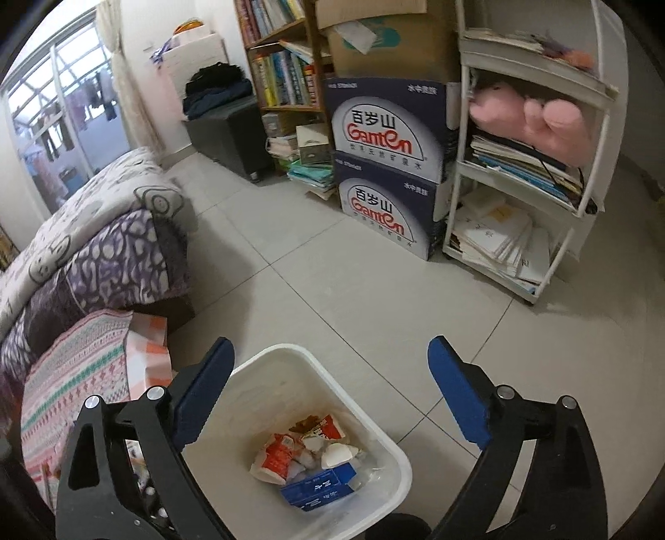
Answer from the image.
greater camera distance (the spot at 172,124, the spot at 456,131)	the spot at 172,124
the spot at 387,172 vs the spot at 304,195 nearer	the spot at 387,172
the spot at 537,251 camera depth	531 millimeters
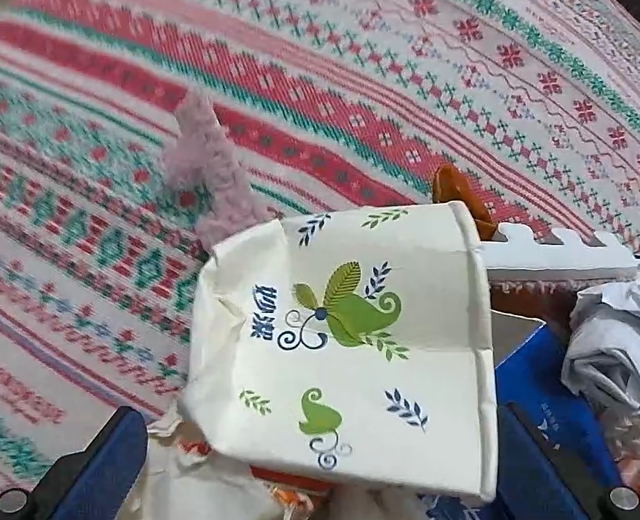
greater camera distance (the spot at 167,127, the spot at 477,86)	the spot at 477,86
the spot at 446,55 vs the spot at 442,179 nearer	the spot at 442,179
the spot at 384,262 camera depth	110 millimeters
